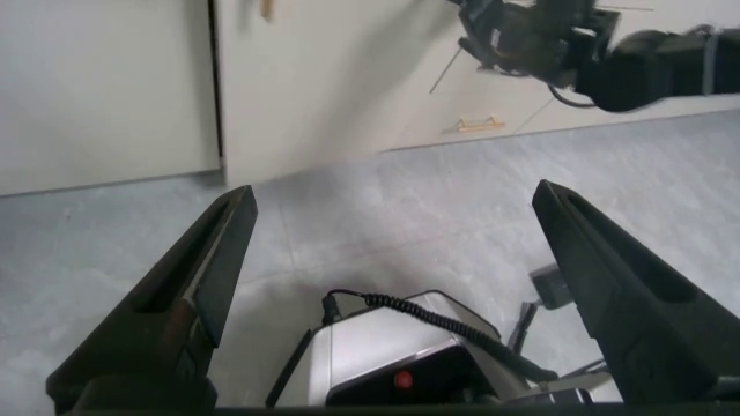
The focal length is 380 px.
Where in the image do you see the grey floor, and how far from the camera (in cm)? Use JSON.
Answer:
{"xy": [382, 208], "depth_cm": 98.6}

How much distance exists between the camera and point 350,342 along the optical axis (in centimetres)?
61.4

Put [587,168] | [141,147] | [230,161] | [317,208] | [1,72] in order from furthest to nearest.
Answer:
[587,168]
[317,208]
[230,161]
[141,147]
[1,72]

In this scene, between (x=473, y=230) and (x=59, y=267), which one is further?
(x=473, y=230)

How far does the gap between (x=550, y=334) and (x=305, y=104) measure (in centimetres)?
86.2

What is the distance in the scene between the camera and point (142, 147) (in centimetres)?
62.9

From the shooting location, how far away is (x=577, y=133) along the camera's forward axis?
133.8 centimetres

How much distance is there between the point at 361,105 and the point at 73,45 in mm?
436

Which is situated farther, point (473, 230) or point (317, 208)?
point (473, 230)

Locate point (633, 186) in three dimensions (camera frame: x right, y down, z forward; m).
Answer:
(0.953, -0.092, 1.360)

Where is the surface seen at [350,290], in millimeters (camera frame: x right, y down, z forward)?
(-46, 185, 890)

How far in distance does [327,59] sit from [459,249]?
64.0 cm

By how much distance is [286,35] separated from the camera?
0.502m

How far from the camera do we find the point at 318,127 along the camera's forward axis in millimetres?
742

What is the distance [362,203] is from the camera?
973 millimetres

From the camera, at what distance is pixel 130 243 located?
766mm

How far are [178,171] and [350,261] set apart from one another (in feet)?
1.388

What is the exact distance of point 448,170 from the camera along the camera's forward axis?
3.588 feet
